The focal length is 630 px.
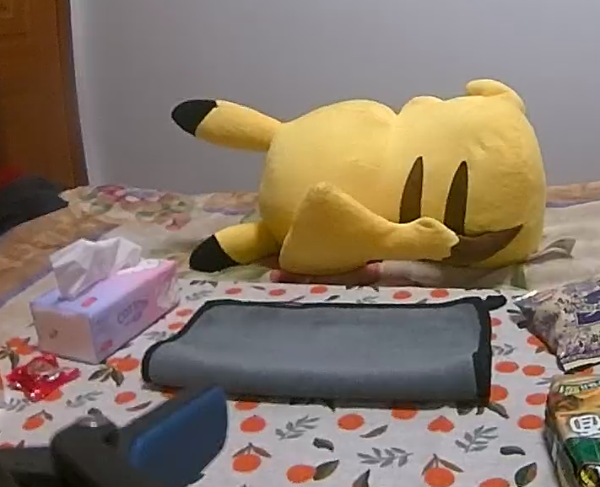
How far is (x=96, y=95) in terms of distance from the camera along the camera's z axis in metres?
2.20

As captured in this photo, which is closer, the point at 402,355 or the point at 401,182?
the point at 402,355

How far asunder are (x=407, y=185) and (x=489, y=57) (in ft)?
3.71

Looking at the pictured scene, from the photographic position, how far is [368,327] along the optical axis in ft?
2.02

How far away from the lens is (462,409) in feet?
1.55

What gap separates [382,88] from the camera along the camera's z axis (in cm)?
186.4

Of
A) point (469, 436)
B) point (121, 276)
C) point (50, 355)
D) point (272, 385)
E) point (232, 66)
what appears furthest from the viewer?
point (232, 66)

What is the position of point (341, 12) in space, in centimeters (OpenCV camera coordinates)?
(10.7, -70.8, 183.0)

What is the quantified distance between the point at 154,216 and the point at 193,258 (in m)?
0.28

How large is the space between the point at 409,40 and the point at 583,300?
1.40 meters

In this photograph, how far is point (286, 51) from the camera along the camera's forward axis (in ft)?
6.31

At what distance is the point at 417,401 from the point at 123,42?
1.96 meters

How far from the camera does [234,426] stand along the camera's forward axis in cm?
48.8

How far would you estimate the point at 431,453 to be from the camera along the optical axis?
42.5 cm

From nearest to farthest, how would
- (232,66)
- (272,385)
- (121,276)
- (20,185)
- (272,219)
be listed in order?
(272,385)
(121,276)
(272,219)
(20,185)
(232,66)

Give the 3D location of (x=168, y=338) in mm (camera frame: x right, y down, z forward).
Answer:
(-133, 93, 609)

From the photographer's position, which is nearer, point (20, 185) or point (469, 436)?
point (469, 436)

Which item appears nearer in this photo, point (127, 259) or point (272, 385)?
point (272, 385)

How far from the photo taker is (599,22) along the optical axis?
5.206 feet

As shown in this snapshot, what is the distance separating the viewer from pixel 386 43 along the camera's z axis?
5.962 feet

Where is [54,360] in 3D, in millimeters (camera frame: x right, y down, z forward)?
(-258, 117, 604)

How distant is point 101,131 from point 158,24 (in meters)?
0.46

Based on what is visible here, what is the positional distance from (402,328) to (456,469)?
0.700 ft
